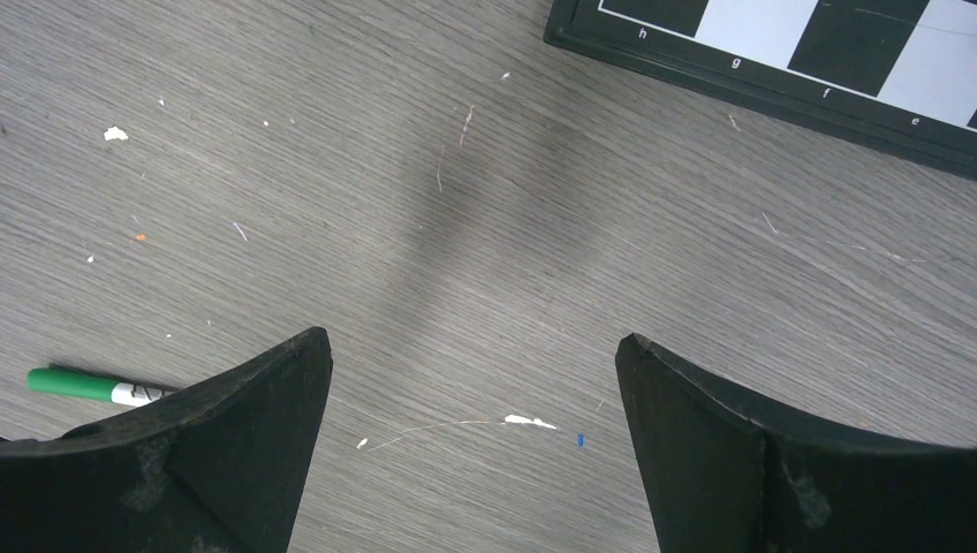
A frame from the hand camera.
Measured at the fingertips, my distance to the black-and-white chessboard at (856, 68) is 16.9 cm.
Measured left/right from the fingertips, the green marker at (48, 380) sits 21.5 cm to the left.
